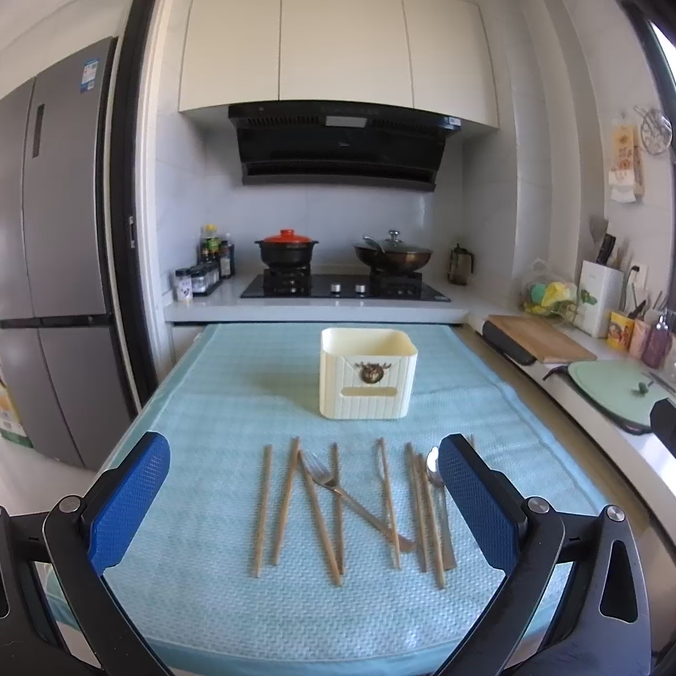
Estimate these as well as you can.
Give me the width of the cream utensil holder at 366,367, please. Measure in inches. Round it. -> 6 inches.
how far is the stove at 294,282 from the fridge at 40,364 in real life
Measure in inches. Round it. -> 45 inches.
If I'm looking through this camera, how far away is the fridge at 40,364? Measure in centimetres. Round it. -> 103 centimetres.
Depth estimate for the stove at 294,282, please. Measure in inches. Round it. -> 48 inches.
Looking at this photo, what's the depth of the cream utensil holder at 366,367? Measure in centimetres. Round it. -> 50 centimetres.
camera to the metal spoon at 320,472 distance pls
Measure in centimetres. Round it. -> 43 centimetres.
